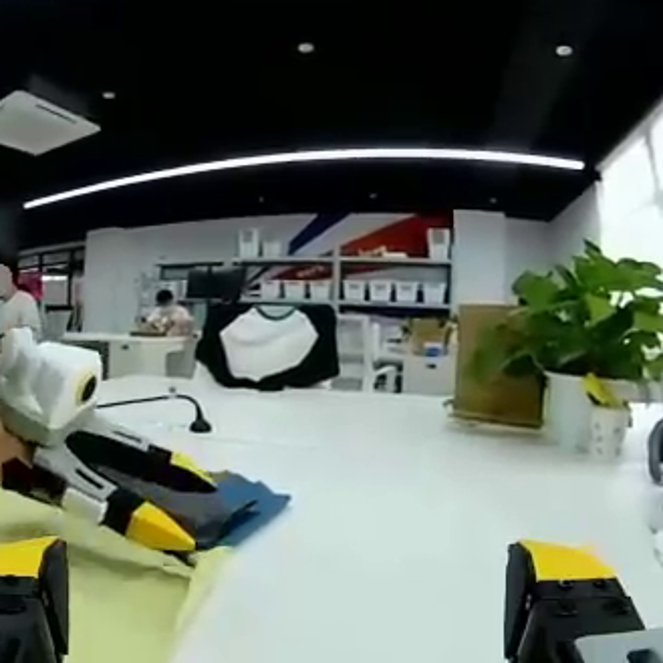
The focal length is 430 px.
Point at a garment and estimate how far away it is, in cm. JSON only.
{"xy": [267, 347], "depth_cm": 136.7}
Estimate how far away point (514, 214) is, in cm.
479.0
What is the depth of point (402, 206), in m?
5.153
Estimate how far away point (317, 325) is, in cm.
136.1
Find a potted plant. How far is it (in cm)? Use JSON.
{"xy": [589, 317], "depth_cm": 55.9}
